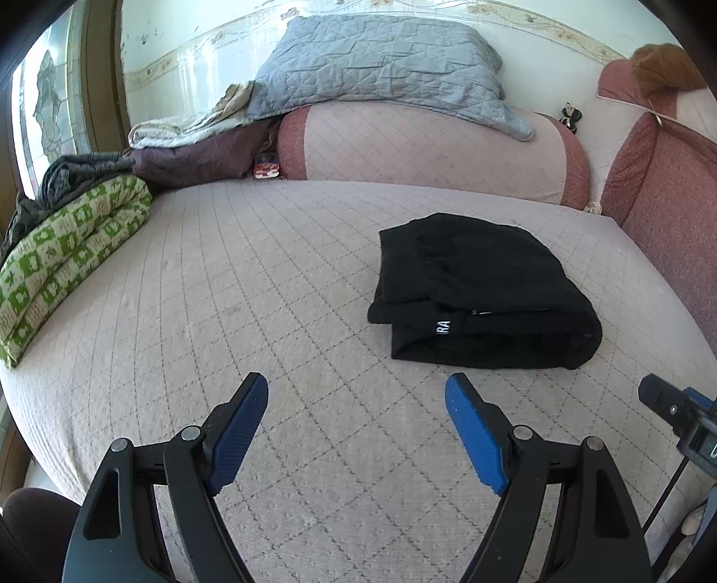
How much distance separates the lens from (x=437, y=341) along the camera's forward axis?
0.208 metres

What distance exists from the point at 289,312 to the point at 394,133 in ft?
1.591

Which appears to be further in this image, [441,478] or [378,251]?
[378,251]

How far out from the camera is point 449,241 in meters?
0.261

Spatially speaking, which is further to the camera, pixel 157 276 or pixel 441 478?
pixel 157 276

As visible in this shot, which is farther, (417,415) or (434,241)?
(434,241)

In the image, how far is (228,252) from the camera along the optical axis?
348mm

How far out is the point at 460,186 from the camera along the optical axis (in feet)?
1.817

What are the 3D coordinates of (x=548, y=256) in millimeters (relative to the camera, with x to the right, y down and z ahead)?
(201, -47, 237)

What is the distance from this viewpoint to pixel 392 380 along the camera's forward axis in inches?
7.91

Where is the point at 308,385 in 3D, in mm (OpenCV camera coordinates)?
(-36, 63, 197)

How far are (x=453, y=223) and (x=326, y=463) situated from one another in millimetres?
249

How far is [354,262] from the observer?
1.051 feet

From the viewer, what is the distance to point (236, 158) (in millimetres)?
543

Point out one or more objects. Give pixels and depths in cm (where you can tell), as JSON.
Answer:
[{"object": "grey quilt", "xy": [380, 63]}, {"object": "pink bolster", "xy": [426, 147], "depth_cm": 52.4}, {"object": "black pants", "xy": [482, 290], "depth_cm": 18.5}, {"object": "green patterned quilt", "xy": [67, 268]}, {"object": "pink quilted bed", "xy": [268, 290], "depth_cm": 28.4}]

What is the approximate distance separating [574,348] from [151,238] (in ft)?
2.137

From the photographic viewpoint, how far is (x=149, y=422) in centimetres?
15.7

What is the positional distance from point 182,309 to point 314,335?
0.529ft
